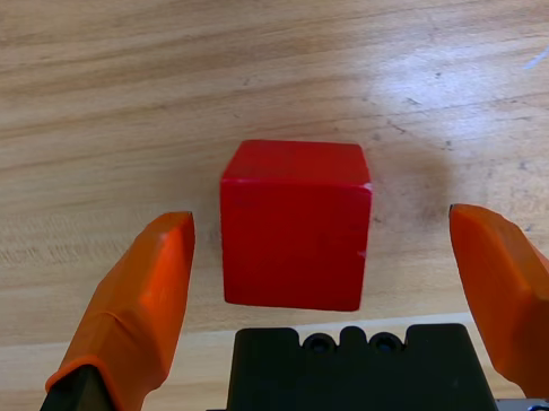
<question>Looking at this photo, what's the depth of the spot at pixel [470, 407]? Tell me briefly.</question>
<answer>The spot at pixel [470, 407] sits 6.5 centimetres from the camera.</answer>
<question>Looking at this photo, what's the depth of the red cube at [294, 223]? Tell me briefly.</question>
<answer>The red cube at [294, 223] sits 11.1 centimetres from the camera.</answer>
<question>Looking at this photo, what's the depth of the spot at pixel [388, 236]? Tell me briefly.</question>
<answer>The spot at pixel [388, 236] sits 16.2 centimetres from the camera.</answer>
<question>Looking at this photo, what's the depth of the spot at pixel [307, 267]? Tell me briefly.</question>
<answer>The spot at pixel [307, 267] sits 11.5 centimetres from the camera.</answer>
